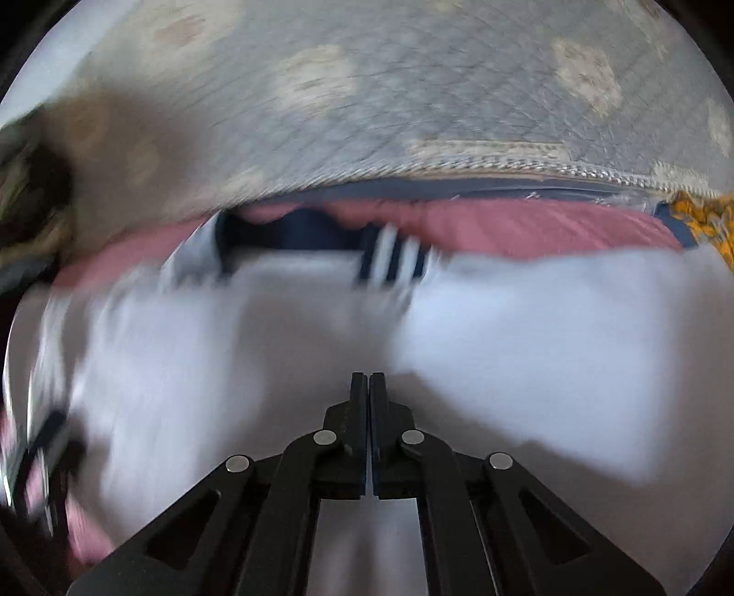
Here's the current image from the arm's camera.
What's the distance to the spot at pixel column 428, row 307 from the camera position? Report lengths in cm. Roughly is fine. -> Roughly 13 centimeters.
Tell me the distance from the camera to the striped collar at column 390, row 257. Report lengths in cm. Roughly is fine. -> Maybe 16 centimeters.
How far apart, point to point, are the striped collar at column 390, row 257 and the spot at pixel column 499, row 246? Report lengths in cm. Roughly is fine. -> About 7 centimeters, straight-line.
